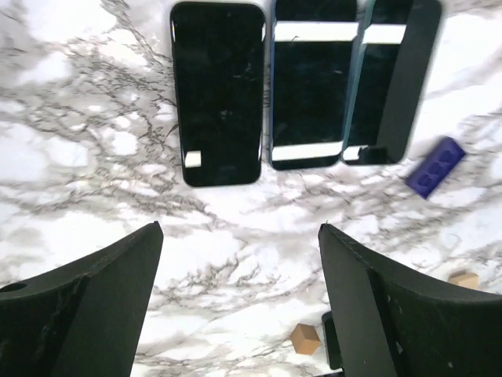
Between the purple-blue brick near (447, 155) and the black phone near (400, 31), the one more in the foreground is the black phone.
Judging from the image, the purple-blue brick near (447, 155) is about 6cm long.
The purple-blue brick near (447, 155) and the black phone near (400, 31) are 14cm apart.
